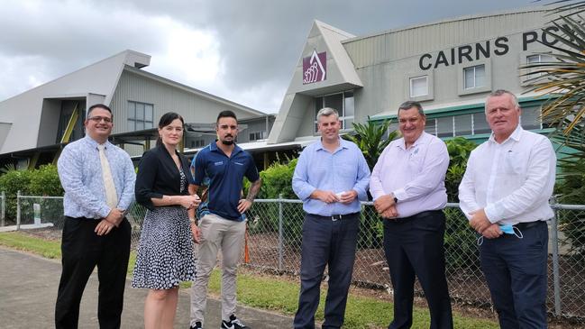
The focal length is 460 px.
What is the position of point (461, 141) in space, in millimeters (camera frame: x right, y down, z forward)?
(2219, -307, 6016)

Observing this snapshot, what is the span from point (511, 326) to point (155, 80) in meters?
29.4

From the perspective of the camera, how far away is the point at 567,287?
193 inches

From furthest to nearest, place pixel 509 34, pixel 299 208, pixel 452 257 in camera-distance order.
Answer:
pixel 509 34 > pixel 299 208 > pixel 452 257

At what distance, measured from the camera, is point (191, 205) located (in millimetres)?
3654

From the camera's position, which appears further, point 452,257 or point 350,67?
point 350,67

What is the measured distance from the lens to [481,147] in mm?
3439

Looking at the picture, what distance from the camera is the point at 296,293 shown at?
18.6ft

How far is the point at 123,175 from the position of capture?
13.2 ft

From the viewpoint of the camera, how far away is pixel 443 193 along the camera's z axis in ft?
12.5

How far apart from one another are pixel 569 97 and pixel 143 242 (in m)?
3.89

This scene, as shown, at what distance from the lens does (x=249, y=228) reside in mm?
8727

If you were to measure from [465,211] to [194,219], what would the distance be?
7.63 feet

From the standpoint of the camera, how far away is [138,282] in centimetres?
356

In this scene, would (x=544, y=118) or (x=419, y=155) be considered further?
(x=544, y=118)

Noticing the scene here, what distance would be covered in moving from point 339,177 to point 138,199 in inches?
67.0

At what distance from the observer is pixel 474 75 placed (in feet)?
59.8

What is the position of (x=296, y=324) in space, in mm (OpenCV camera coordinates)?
(31, 1396, 3998)

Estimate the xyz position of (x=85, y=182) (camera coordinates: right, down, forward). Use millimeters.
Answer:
(-1688, 147, 3740)

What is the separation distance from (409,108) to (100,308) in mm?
3131

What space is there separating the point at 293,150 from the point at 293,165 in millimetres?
12148

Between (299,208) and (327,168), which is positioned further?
(299,208)

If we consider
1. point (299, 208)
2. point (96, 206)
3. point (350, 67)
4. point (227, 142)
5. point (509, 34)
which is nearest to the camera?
point (96, 206)
